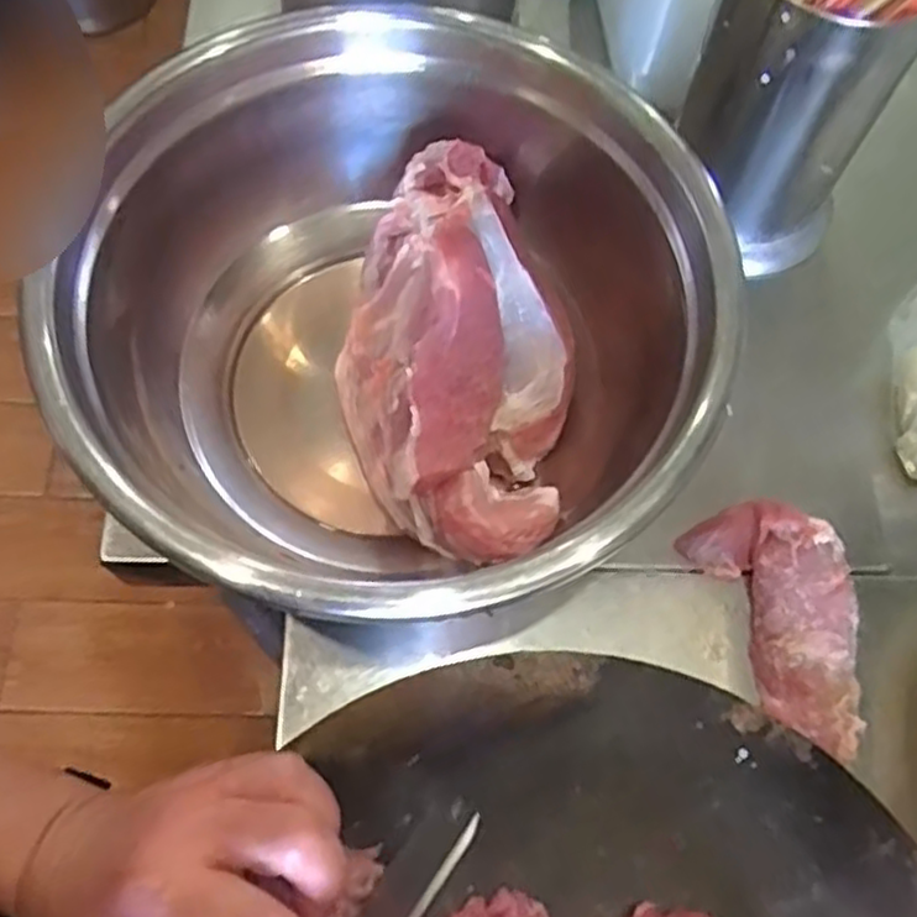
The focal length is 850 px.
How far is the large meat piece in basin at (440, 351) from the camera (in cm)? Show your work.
Edge pixels: (478, 144), (432, 549)
True span ≈ 19.6 cm
Span in the image = √((478 - 432)² + (549 - 144)²) = 408 px
Distance from the camera = focal length · true span / span in the image = 850 · 19.6 / 408 = 40.8 cm
